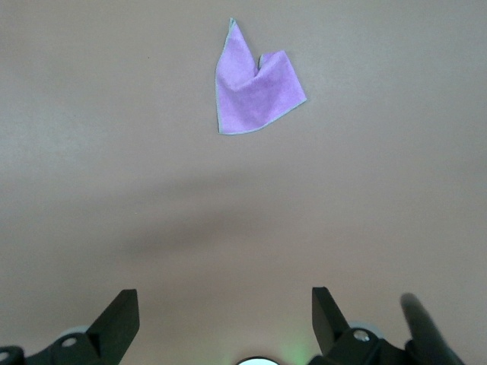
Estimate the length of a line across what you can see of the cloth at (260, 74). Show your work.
Real span: about 15.4 cm
Edges: (215, 77), (294, 72)
Apparent span = sqrt((294 - 215)^2 + (77 - 72)^2) = 79 px
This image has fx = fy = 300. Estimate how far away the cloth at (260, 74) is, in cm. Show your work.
Distance = focal length * real span / apparent span = 300 * 15.4 / 79 = 58.5 cm
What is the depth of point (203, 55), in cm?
56.6
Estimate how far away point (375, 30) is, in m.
0.56
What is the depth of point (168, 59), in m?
0.57
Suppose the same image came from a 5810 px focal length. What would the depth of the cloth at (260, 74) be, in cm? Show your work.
Distance = focal length * real span / apparent span = 5810 * 15.4 / 79 = 1132.6 cm
